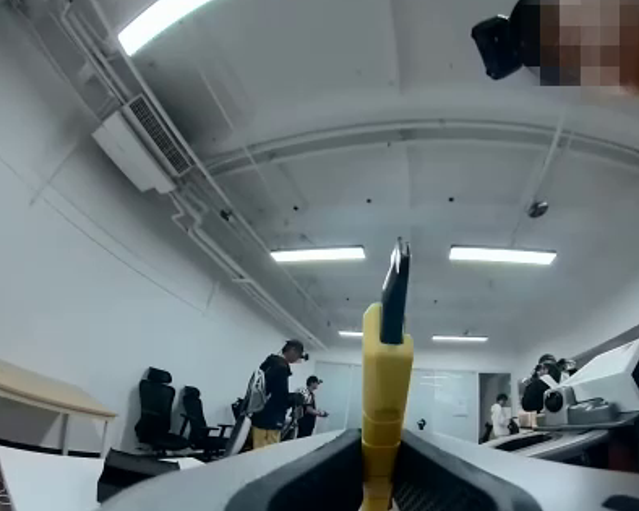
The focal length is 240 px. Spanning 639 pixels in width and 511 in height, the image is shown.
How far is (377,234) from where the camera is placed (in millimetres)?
3448

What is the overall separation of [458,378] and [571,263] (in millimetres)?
3333

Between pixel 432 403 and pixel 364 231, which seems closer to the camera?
pixel 364 231

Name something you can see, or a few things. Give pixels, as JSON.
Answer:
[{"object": "knife", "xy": [386, 370]}]

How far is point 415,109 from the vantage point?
184.5 centimetres

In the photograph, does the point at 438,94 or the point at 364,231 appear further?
the point at 364,231

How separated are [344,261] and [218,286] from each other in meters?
2.06

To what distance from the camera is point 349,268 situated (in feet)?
14.17

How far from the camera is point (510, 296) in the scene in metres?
3.73

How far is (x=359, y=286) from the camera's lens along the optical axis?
188.33 inches

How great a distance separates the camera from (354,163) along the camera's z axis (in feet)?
8.51

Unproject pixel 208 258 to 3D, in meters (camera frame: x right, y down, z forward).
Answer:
(-1.633, 0.010, 3.634)

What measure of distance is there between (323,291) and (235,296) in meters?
1.88

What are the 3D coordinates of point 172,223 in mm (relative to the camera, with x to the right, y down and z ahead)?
(-1860, -458, 3076)

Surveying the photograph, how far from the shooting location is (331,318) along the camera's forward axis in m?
6.00

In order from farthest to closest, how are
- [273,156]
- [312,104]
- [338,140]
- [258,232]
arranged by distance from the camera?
[258,232] > [273,156] > [338,140] > [312,104]

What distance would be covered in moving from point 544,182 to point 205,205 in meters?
3.72

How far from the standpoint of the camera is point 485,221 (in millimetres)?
2675
